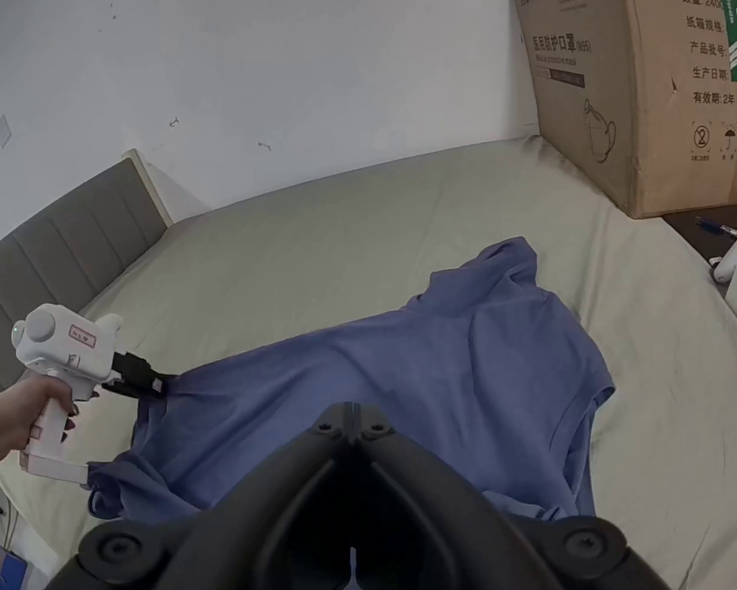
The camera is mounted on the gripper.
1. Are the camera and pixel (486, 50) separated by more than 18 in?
Yes
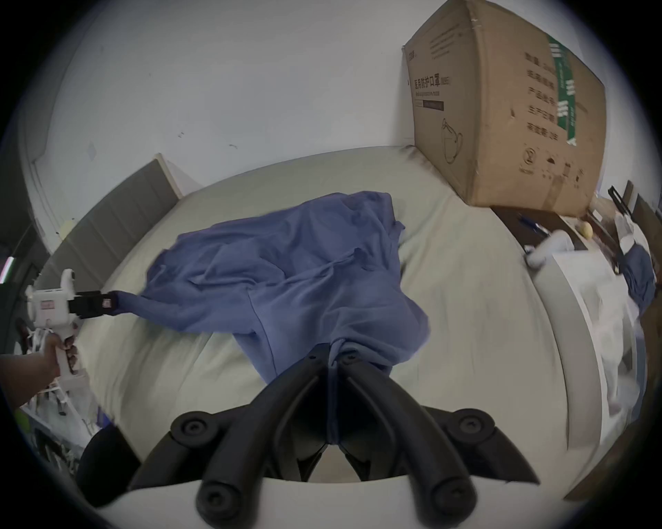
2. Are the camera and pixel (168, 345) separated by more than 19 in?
No
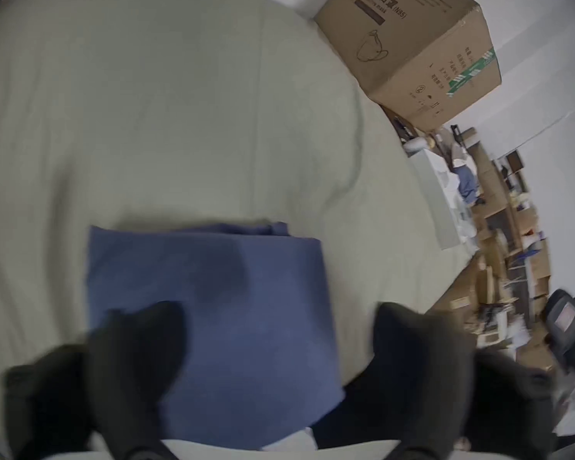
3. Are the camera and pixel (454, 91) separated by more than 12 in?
Yes
